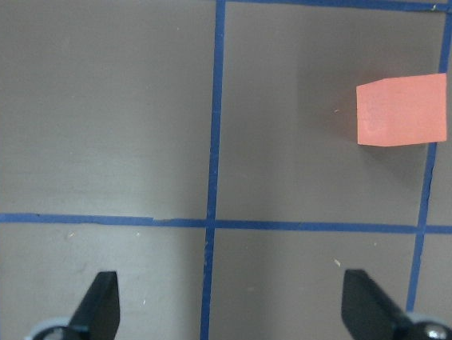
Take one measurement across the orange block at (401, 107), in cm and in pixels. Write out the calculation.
Physical span ≈ 6.1 cm
Edge pixels: (401, 77), (403, 144)
Span in the image = √((403 - 401)² + (144 - 77)²) = 67 px
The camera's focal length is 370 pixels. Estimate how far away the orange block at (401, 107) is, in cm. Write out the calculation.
Distance from the camera = focal length · physical span / span in the image = 370 · 6.1 / 67 = 33.7 cm
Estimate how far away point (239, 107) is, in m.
0.398
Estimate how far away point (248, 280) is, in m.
0.428
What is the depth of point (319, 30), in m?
0.389
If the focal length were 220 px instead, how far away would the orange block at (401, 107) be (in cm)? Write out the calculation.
Distance from the camera = focal length · physical span / span in the image = 220 · 6.1 / 67 = 20.0 cm
